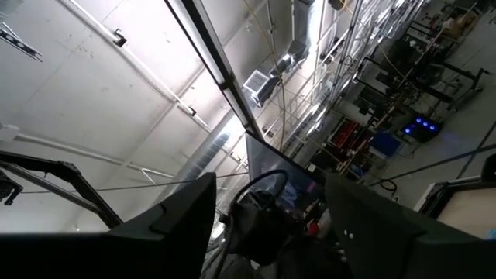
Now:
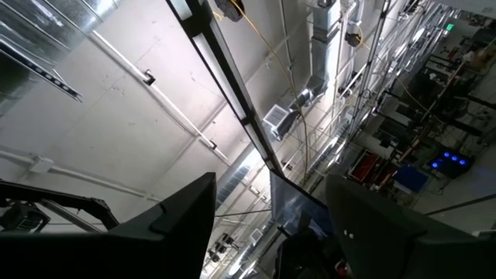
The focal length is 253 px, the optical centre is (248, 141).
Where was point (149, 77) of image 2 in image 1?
[119, 38]
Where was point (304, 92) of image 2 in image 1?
[286, 57]
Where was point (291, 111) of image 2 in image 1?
[271, 76]
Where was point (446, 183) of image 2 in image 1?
[416, 147]
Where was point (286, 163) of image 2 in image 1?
[267, 130]
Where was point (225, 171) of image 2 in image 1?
[206, 138]
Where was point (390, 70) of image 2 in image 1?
[372, 37]
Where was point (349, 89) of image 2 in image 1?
[330, 55]
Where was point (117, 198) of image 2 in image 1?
[94, 167]
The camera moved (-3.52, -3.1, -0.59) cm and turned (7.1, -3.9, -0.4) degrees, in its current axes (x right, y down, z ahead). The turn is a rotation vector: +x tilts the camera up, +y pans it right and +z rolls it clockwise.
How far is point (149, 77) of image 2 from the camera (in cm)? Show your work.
Match in image 1: (119, 38)
Lens distortion: small
Corrected for the turn = (119, 38) rotated by (-7.1, 3.9, 0.4) degrees = (145, 75)
Shift in x = 145 - 149 = -4 px, too small to triangulate
Estimated depth ~ 249.5 cm
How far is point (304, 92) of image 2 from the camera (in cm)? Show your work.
Match in image 1: (286, 57)
Lens distortion: small
Corrected for the turn = (286, 57) rotated by (-7.1, 3.9, 0.4) degrees = (303, 90)
Shift in y = 90 - 92 = -2 px, too small to triangulate
Estimated depth ~ 448.5 cm
